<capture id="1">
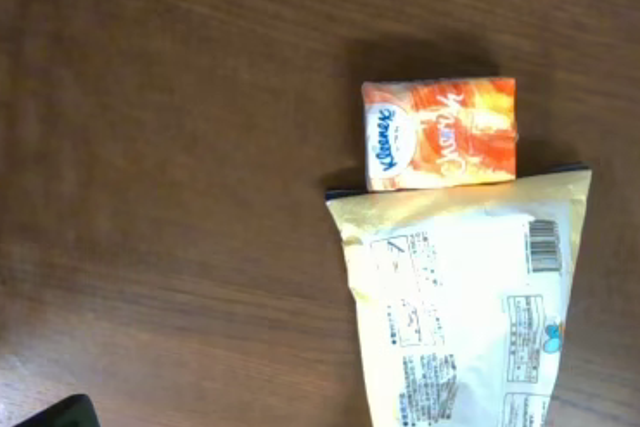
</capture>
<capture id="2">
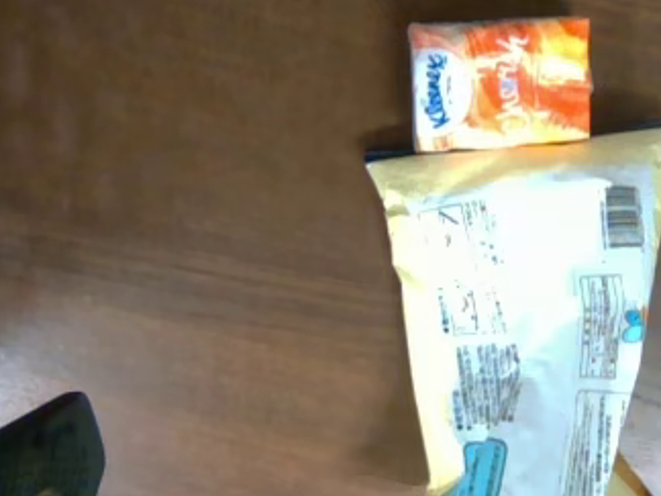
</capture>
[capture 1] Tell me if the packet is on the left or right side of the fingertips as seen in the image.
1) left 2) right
2) right
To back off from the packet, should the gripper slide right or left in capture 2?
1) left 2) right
1) left
